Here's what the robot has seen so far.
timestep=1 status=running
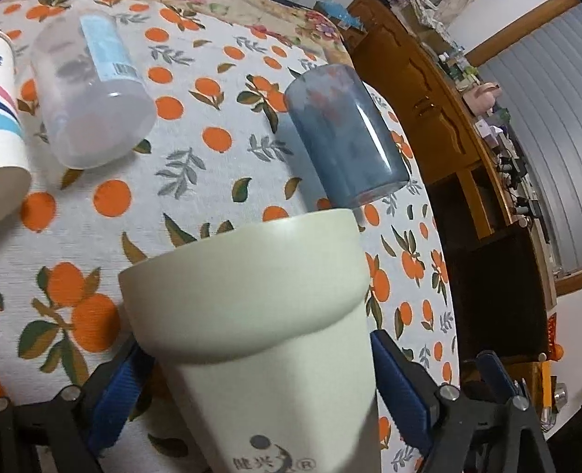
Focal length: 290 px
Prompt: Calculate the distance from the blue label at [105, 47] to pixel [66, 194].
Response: Approx. 7.6cm

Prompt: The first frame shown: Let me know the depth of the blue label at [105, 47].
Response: Approx. 8.8cm

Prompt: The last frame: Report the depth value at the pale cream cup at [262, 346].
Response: Approx. 6.5cm

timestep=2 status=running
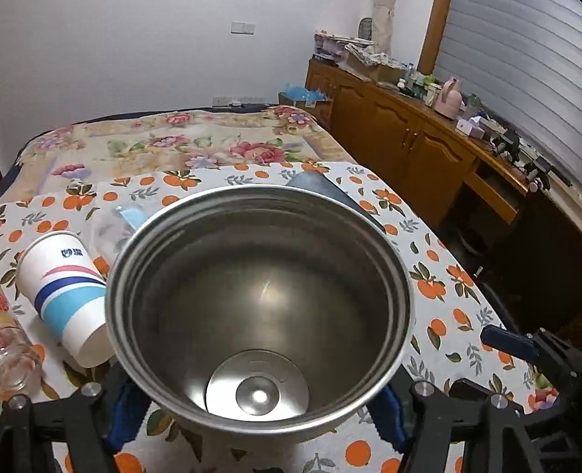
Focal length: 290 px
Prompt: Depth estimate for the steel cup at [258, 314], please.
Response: Approx. 13.8cm

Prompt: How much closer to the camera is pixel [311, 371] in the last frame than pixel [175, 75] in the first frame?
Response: 4.5cm

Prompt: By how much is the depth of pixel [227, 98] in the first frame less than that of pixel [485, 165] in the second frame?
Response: 87.9cm

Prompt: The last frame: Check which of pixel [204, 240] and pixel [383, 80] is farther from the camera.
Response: Pixel [383, 80]

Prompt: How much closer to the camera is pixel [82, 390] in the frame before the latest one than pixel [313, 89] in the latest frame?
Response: 198.8cm

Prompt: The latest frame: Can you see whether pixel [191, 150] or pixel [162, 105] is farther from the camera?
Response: Pixel [162, 105]

